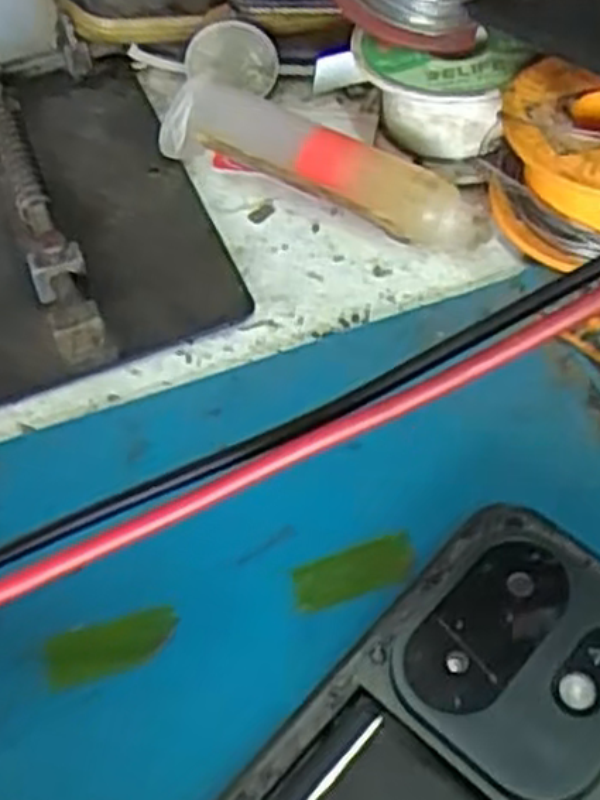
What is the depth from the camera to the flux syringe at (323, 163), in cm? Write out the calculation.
Edges: (165, 111), (487, 227)
Physical span across the view ≈ 8.9 cm
Apparent span = √((487 − 165)² + (227 − 111)²) = 342 px
Focal length ≈ 1010 px
Depth = focal length × physical span ÷ apparent span = 1010 × 8.9 ÷ 342 = 26.3 cm
